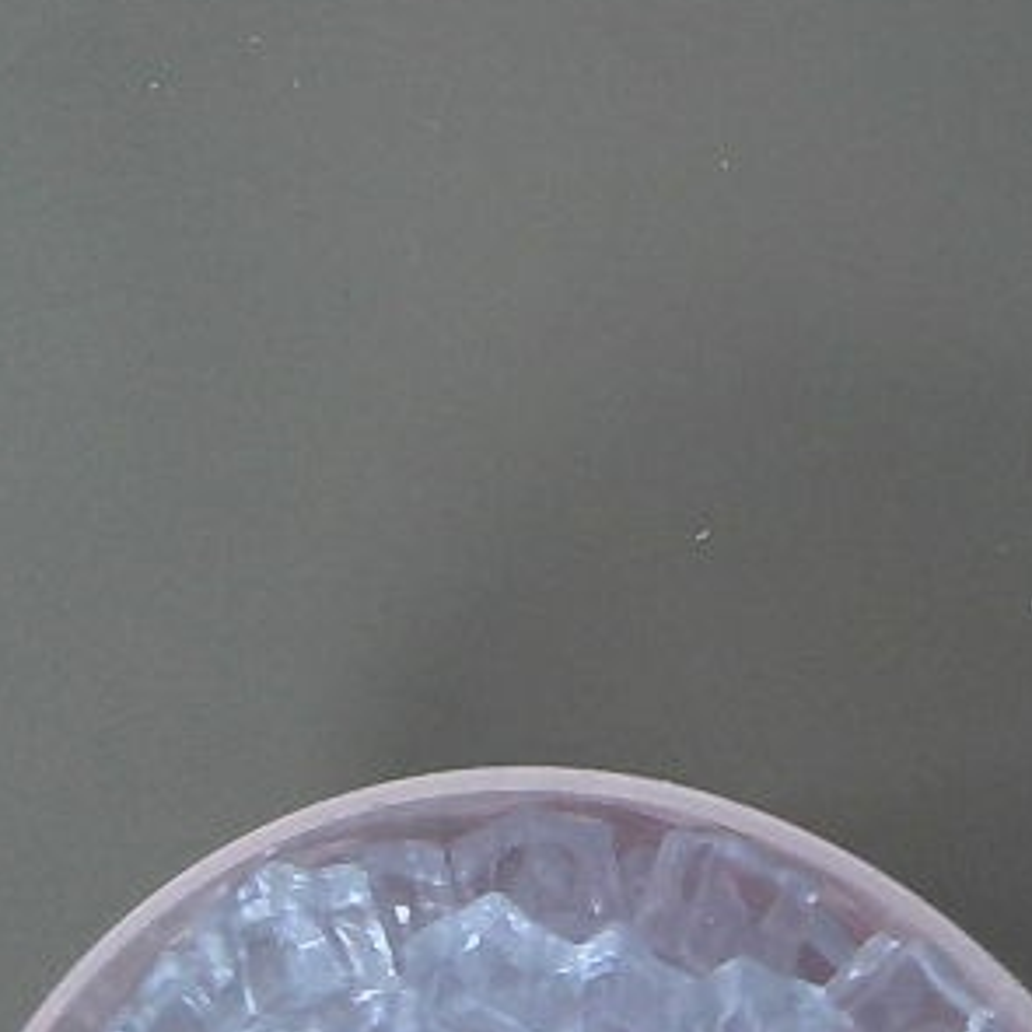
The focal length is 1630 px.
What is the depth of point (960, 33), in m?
0.35
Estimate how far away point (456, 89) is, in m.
0.36
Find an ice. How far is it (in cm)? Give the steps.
Location: (550, 858)
Opposite edges: (474, 830), (621, 895)
Span in the image = √((621 − 474)² + (895 − 830)²) = 161 px
Actual span ≈ 2.8 cm
Distance from the camera = focal length × actual span ÷ span in the image = 1630 × 2.8 ÷ 161 = 28.3 cm
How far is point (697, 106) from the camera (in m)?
0.35
